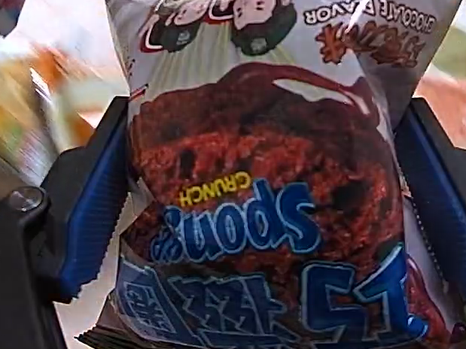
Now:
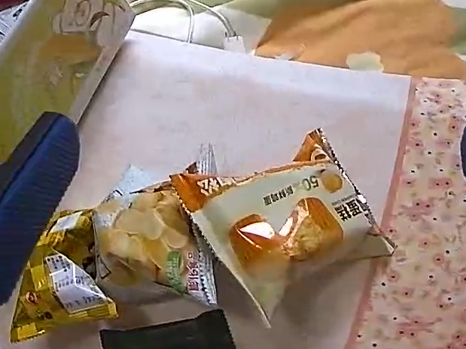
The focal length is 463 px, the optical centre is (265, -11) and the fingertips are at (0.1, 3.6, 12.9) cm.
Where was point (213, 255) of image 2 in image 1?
[51, 138]
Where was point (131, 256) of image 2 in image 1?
out of view
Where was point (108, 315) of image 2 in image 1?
out of view
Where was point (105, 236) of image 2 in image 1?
out of view
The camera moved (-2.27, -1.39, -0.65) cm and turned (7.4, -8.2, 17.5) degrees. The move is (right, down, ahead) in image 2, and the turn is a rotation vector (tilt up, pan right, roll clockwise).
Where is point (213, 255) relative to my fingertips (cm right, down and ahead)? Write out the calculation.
Same point in image 1: (51, 138)
Lens distortion: too large to triangulate
Estimated depth ≈ 23.9 cm
Right of the camera ≈ -3.1 cm
Down from the camera ≈ 15.7 cm
From the fingertips = (right, down, depth) - fingertips = (-3.1, 15.7, 23.9) - (0.1, 3.6, 12.9) = (-3.2, 12.1, 11.0) cm
Between the fingers? no
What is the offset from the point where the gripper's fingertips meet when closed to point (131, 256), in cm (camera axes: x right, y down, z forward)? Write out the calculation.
Same point in image 1: out of view, so can't triangulate
Estimated depth ≈ 24.2 cm
Right of the camera ≈ -8.2 cm
Down from the camera ≈ 16.5 cm
From the fingertips = (right, down, depth) - fingertips = (-8.2, 16.5, 24.2) - (0.1, 3.6, 12.9) = (-8.3, 12.9, 11.3) cm
Between the fingers? no
